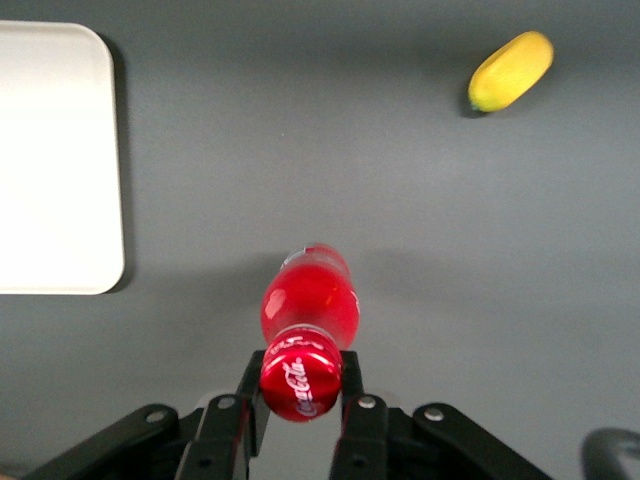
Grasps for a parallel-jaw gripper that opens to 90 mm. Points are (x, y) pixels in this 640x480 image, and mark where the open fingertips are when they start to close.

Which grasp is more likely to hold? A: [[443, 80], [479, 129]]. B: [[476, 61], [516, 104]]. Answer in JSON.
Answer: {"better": "B", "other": "misses"}

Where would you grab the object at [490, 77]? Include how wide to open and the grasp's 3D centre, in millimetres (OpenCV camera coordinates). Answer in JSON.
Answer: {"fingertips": [[483, 49], [524, 101]], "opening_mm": 65, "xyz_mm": [176, -162, 376]}

